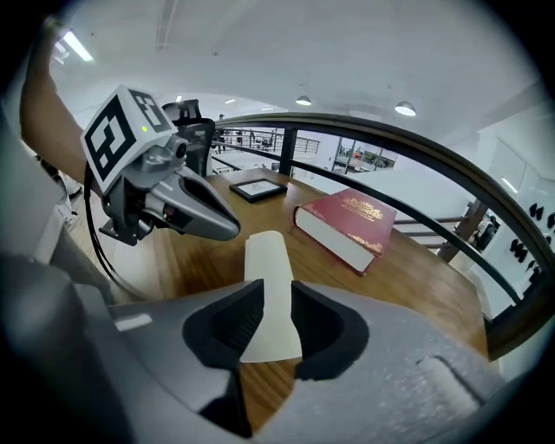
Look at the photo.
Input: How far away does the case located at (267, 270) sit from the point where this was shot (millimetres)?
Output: 153 millimetres
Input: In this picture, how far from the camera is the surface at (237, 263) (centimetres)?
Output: 18.2 centimetres
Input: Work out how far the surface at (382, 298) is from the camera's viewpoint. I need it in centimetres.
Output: 14.8 centimetres
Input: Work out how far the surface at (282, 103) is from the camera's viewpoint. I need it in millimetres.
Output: 3938 millimetres
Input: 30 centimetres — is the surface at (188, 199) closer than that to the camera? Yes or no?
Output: Yes
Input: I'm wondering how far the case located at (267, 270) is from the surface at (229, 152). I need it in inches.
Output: 171.8 inches
